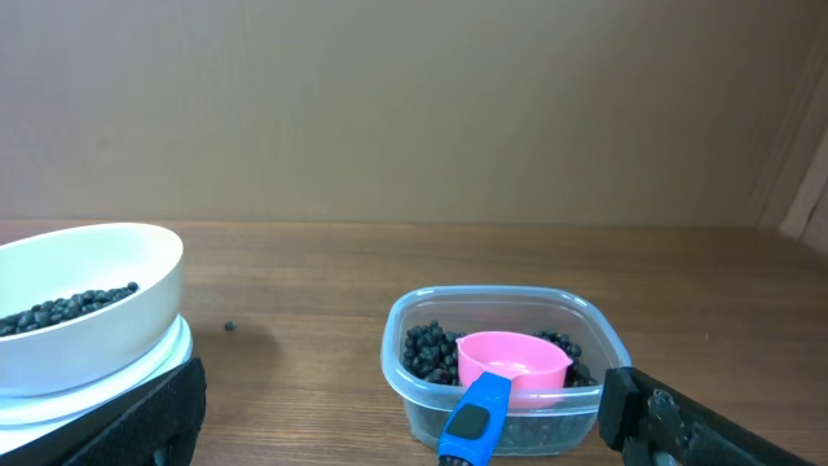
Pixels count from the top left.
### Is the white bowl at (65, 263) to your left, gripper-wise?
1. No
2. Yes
2. Yes

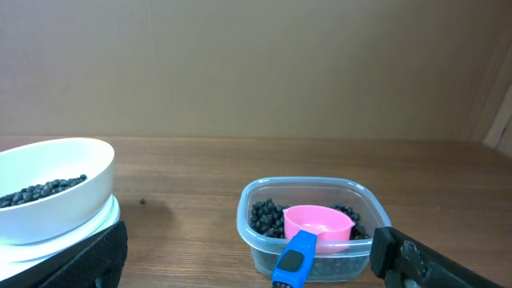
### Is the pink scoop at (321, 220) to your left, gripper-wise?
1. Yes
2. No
2. No

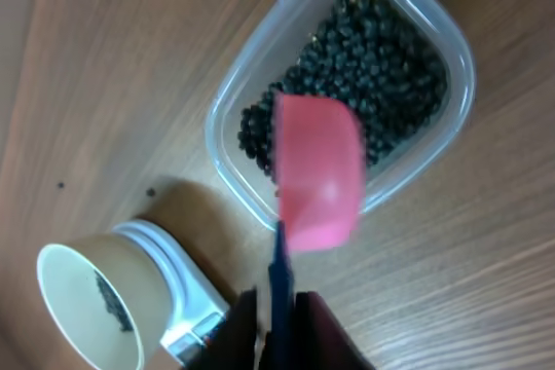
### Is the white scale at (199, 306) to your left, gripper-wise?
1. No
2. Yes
2. Yes

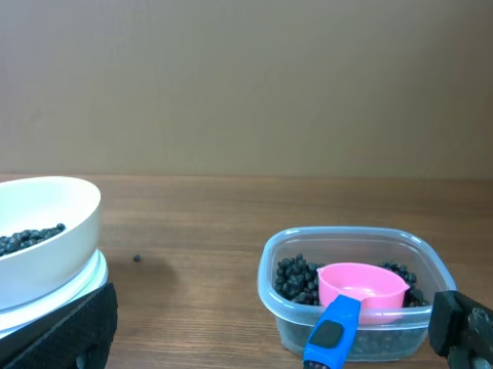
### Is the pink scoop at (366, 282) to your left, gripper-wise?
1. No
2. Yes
1. No

